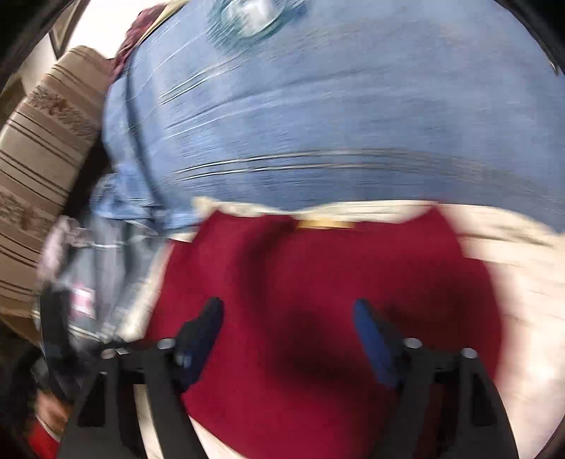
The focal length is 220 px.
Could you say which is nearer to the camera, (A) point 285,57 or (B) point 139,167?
(A) point 285,57

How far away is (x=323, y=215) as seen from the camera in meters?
0.255

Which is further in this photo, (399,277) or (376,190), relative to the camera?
(376,190)

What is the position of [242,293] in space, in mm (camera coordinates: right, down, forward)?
(-43, 52, 210)

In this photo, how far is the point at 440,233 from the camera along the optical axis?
0.613ft

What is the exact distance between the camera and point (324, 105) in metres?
0.214

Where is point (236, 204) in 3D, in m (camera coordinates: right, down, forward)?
(-0.078, -0.058, 0.334)

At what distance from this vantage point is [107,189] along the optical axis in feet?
1.312

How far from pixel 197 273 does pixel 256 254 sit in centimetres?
7.9

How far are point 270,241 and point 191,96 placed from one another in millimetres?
275

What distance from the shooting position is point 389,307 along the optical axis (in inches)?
6.45

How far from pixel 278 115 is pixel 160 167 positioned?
0.947 ft

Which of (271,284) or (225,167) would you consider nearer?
(271,284)

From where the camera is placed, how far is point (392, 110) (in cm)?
18.3

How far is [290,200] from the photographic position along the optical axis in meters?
0.306

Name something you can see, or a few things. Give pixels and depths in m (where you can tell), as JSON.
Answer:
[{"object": "tan collar label", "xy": [325, 224], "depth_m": 0.248}, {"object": "striped brown cushion", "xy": [42, 148]}]

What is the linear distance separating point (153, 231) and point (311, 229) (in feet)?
1.239

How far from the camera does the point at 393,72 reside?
159 millimetres
